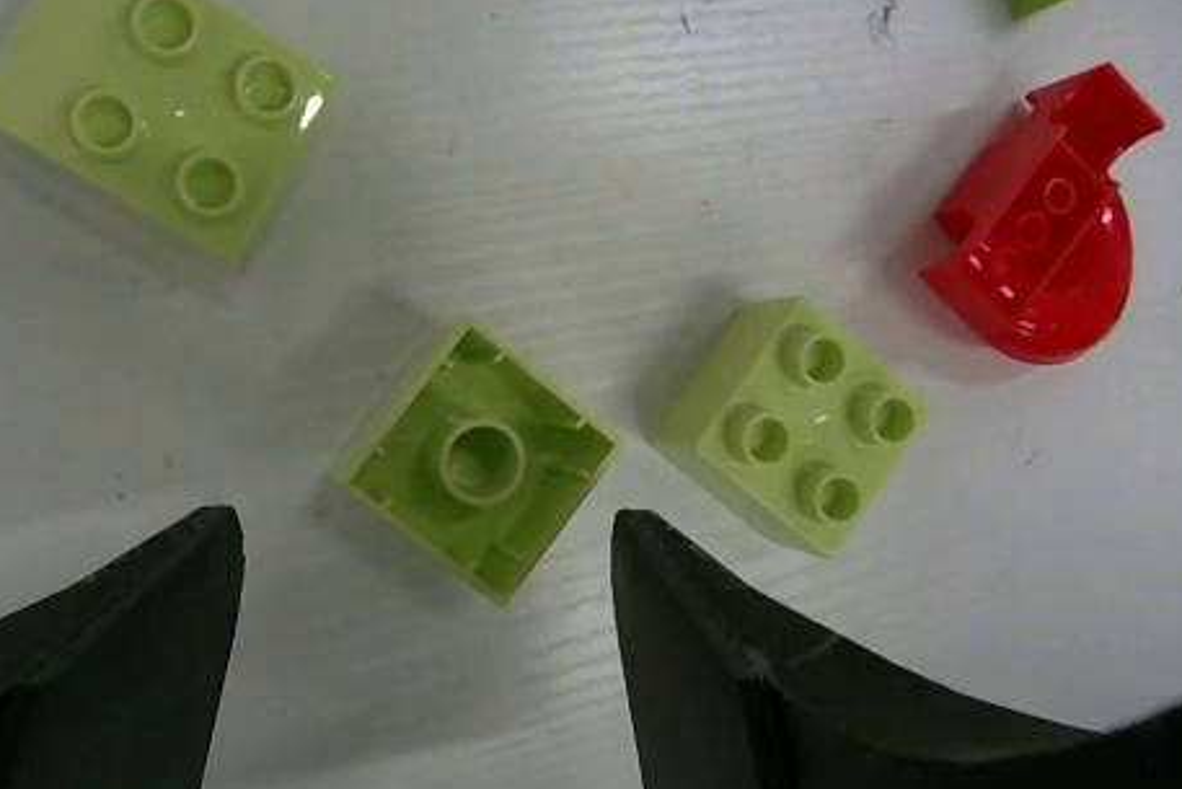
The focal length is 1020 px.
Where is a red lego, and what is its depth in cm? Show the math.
Pixel: (1038, 270)
Edge pixels: (973, 327), (1155, 112)
Span in the image = sqrt((1155 - 973)**2 + (327 - 112)**2) = 282 px
True span ~ 4.9 cm
Depth = focal length * true span / span in the image = 1020 * 4.9 / 282 = 17.7 cm
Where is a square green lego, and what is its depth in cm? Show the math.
Pixel: (125, 76)
Edge pixels: (19, 15), (293, 172)
Span in the image = sqrt((293 - 19)**2 + (172 - 15)**2) = 316 px
True span ~ 4.6 cm
Depth = focal length * true span / span in the image = 1020 * 4.6 / 316 = 14.8 cm
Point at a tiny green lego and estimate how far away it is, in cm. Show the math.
Pixel: (792, 425)
Edge pixels: (708, 362), (881, 483)
Span in the image = sqrt((881 - 708)**2 + (483 - 362)**2) = 211 px
True span ~ 3.5 cm
Depth = focal length * true span / span in the image = 1020 * 3.5 / 211 = 16.9 cm
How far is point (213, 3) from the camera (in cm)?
14.3
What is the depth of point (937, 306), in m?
0.190
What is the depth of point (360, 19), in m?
0.166
